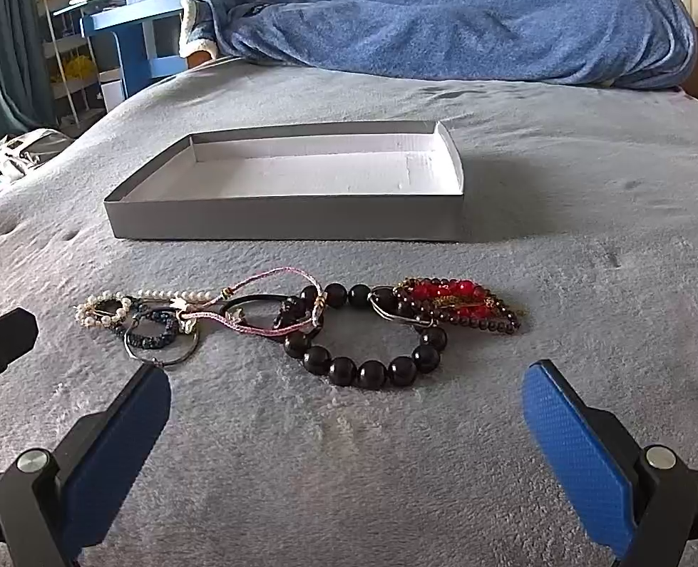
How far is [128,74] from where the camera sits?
171.3 centimetres

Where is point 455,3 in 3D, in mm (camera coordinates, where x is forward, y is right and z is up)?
(953, 283, 725)

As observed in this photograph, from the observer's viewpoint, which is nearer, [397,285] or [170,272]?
[397,285]

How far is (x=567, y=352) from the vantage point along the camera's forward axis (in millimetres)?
215

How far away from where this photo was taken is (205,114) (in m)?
0.694

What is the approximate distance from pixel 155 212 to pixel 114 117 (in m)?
0.518

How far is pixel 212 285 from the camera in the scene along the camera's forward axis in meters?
0.287

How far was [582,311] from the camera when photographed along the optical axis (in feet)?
0.792

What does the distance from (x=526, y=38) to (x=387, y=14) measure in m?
0.361

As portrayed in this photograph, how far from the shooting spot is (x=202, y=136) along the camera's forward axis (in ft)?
1.556

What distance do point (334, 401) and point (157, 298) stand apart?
145mm

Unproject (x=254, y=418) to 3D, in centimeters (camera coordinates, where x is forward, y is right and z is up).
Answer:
(19.6, -4.4, -6.4)

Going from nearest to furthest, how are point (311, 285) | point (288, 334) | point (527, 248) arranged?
point (288, 334) < point (311, 285) < point (527, 248)

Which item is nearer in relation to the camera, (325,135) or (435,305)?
(435,305)

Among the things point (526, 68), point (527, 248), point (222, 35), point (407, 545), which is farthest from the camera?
point (222, 35)

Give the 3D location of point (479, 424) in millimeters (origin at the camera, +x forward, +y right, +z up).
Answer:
(185, 59, -64)

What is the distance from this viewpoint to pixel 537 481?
0.515 ft

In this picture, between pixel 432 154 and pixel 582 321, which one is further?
pixel 432 154

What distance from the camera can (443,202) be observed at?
296 mm

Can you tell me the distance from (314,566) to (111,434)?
0.100 metres

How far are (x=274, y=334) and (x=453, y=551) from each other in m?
0.141

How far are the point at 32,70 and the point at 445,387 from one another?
2.344 m

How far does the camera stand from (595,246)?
0.298 metres
